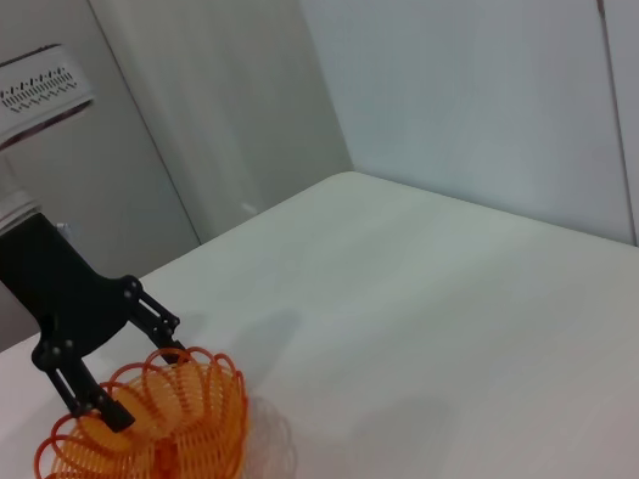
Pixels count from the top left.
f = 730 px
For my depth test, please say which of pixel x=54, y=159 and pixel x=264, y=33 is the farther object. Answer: pixel x=54, y=159
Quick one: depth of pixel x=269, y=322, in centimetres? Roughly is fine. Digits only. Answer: 65
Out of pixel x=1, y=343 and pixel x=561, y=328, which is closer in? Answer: pixel x=561, y=328
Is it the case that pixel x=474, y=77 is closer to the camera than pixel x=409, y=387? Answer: no
